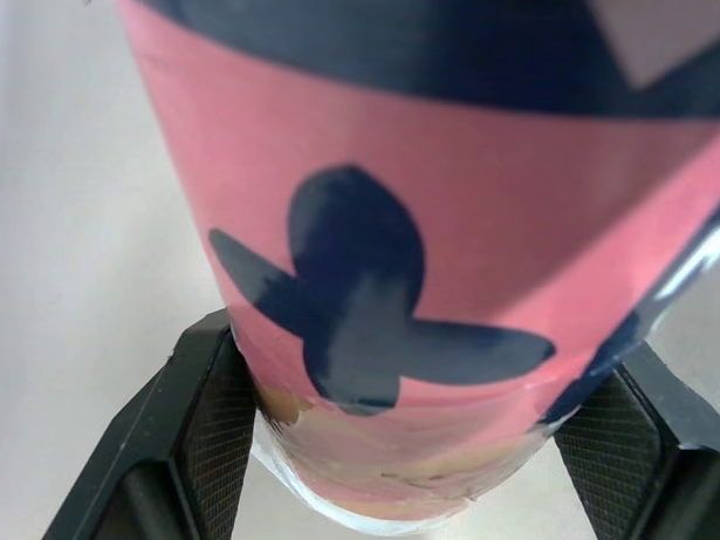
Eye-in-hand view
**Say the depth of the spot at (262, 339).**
roughly 6.3 centimetres

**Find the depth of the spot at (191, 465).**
roughly 6.1 centimetres

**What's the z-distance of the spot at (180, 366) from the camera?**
roughly 6.9 centimetres

